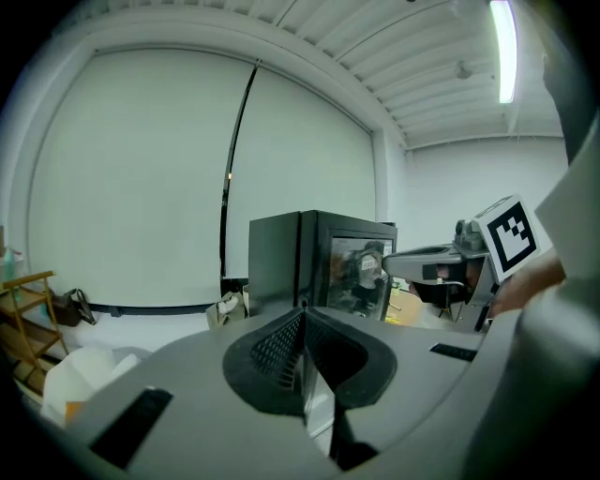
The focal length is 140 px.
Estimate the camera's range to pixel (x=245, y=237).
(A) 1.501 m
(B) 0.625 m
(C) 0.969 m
C
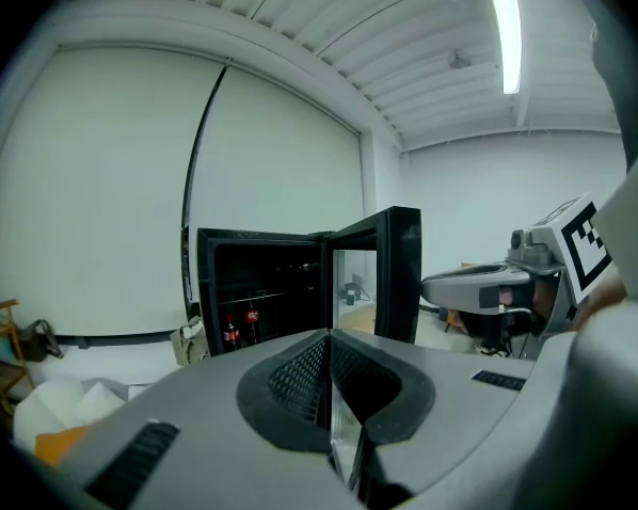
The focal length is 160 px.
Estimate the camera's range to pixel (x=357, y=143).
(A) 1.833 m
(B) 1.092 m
A
